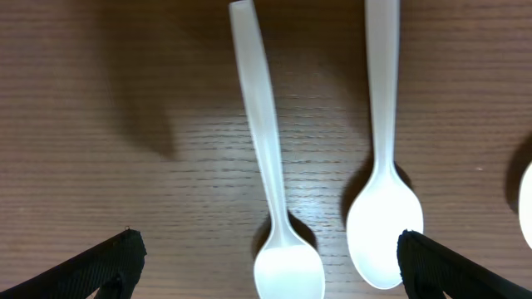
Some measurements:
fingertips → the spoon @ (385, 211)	72 millimetres
